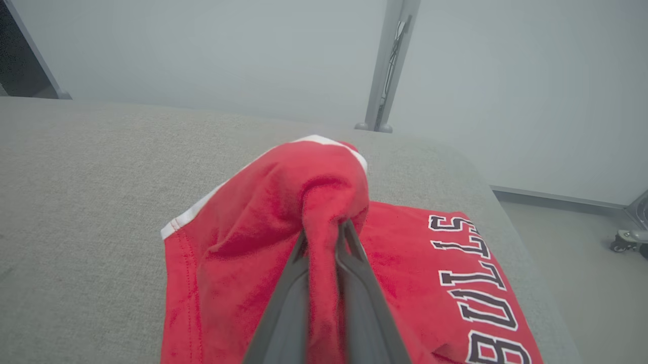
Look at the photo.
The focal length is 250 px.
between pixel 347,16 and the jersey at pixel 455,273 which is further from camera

pixel 347,16

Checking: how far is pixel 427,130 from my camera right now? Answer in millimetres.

702

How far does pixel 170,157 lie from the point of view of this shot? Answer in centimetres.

34.7

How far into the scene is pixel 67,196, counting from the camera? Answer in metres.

0.279

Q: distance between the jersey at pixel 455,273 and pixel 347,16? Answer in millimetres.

601

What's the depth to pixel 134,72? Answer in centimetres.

70.2

